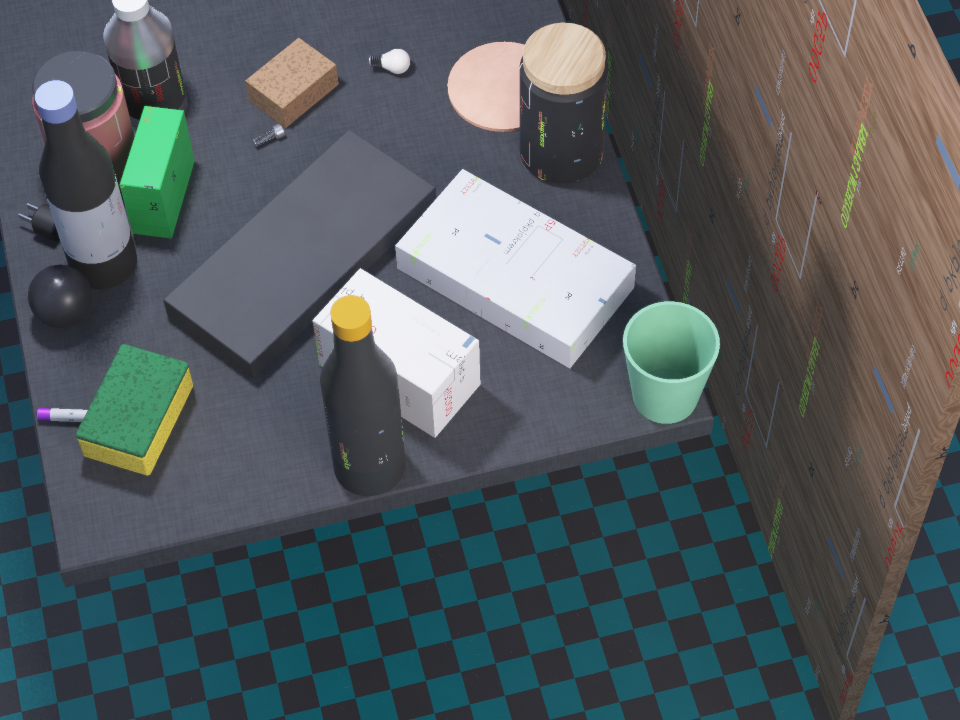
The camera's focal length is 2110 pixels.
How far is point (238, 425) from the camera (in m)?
1.769
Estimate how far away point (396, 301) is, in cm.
174.7
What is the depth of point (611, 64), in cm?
284.7
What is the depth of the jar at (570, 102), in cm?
181.6
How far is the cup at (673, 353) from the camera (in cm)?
178.5
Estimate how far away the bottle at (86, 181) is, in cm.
172.4
